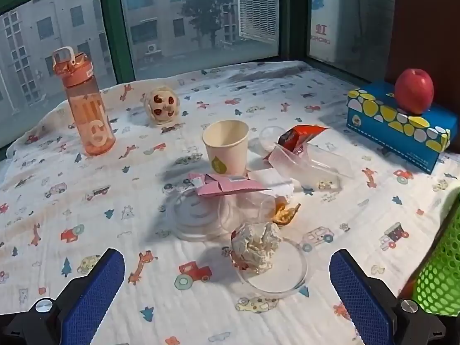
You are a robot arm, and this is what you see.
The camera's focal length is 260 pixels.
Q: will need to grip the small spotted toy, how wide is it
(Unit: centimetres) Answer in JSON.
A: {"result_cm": 7.6}
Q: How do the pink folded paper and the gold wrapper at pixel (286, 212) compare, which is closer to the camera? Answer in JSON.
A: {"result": "pink folded paper"}
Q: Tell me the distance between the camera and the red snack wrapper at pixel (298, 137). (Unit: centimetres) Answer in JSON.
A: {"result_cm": 35.8}
